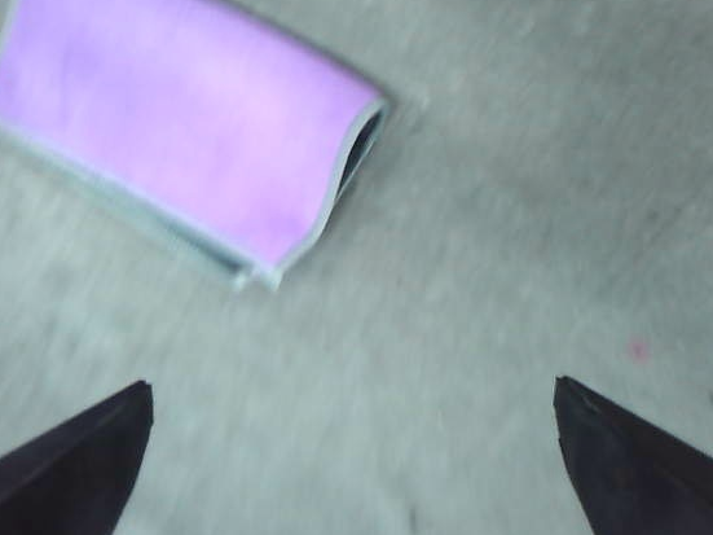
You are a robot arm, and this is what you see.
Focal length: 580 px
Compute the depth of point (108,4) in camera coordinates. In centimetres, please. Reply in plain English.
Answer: Along the camera's viewing axis, point (108,4) is 32.3 cm out.
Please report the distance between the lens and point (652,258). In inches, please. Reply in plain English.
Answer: Relative to the camera, point (652,258) sits at a depth of 11.0 in.
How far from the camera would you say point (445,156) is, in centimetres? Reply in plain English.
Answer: The depth of point (445,156) is 30.1 cm.
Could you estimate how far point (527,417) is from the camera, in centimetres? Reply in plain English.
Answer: From the lens, point (527,417) is about 28.3 cm away.
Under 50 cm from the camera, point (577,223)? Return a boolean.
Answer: True
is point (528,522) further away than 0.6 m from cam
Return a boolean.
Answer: False
